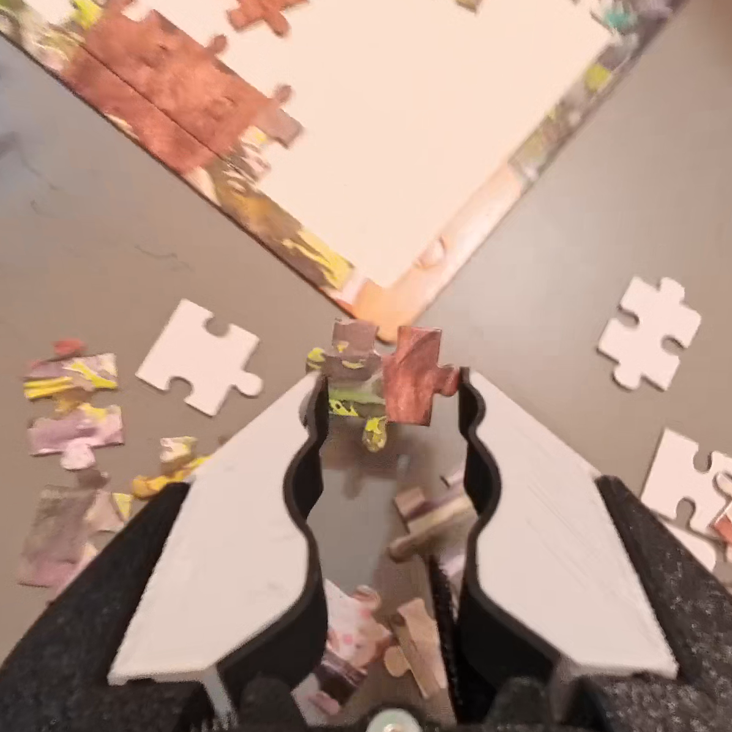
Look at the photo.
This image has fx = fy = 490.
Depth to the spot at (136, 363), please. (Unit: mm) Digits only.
190
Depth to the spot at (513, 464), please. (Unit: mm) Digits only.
93
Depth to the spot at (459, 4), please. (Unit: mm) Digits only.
229
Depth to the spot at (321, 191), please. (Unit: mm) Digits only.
207
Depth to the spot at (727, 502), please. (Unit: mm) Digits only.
173
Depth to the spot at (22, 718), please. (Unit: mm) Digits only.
56
